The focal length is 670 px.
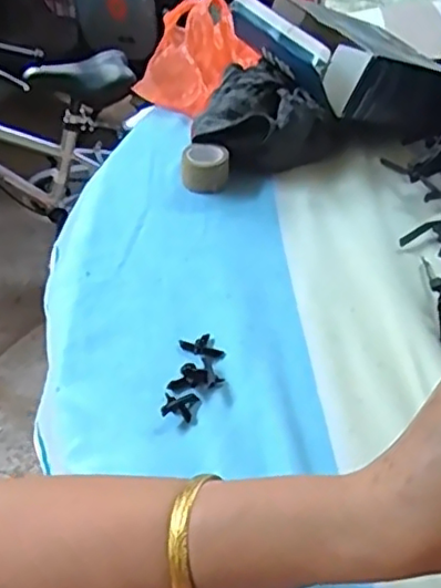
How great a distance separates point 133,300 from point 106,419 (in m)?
0.099

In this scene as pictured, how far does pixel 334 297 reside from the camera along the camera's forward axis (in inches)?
17.53

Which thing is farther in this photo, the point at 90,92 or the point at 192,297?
the point at 90,92

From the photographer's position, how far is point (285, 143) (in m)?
0.553

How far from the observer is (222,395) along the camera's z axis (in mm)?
384

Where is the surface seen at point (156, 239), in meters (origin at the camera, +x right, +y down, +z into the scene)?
(-0.047, -0.040, 0.498)

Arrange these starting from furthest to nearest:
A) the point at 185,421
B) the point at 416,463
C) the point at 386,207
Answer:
the point at 386,207 → the point at 185,421 → the point at 416,463

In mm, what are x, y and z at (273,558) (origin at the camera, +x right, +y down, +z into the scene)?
(19, 96, 238)

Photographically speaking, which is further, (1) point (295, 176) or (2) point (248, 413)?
(1) point (295, 176)

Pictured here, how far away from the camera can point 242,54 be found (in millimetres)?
694

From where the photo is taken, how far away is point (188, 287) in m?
0.454

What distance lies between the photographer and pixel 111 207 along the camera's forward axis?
20.87 inches

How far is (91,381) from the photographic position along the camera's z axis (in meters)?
0.391

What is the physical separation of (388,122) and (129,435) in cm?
36.5

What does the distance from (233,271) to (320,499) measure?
24.7 cm

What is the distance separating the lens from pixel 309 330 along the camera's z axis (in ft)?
1.377

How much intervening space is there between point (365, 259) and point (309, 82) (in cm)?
16.5

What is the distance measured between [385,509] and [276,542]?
0.041 metres

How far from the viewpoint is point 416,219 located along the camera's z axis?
0.514 m

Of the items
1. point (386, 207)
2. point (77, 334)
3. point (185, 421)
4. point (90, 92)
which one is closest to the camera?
point (185, 421)

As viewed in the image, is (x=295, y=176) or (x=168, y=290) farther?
(x=295, y=176)

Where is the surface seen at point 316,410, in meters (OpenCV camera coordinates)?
(0.054, 0.065, 0.374)

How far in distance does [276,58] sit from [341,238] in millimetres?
185
